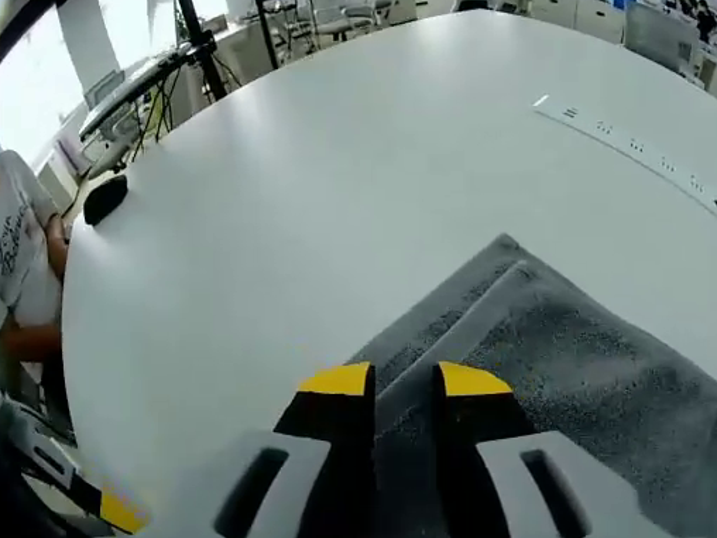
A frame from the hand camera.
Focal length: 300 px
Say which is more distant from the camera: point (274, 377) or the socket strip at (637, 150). The socket strip at (637, 150) is farther.
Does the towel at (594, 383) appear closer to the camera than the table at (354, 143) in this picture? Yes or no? yes
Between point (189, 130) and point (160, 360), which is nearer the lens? That would be point (160, 360).
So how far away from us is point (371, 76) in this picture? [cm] The camera is 35.0 cm from point (371, 76).
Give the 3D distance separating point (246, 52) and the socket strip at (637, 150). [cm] Roughly 212.1 cm in a straight line.
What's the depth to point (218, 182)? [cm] Close to 27.3 cm.
